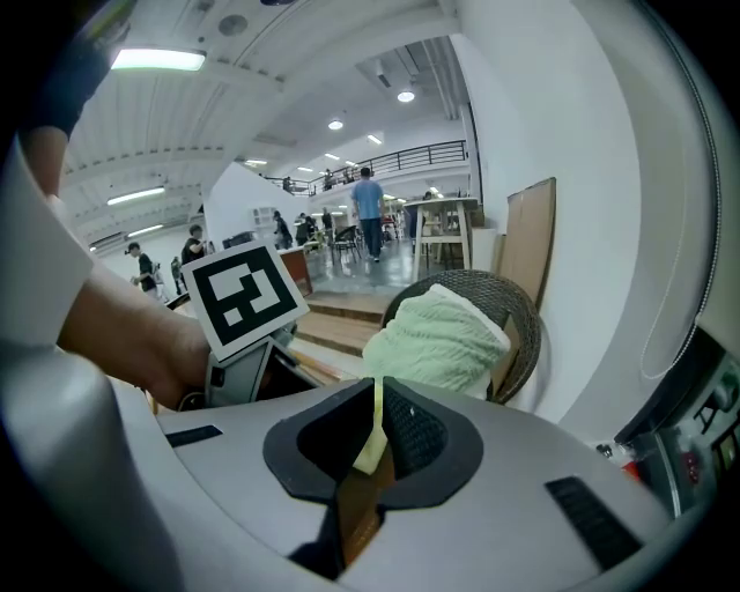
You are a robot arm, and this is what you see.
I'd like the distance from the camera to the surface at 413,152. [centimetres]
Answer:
491
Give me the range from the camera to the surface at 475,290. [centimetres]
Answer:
59
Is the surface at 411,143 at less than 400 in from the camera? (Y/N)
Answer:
Y
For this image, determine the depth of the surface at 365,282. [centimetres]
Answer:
205
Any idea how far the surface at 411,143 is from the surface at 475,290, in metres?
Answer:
6.52
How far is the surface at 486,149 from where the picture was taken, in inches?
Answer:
51
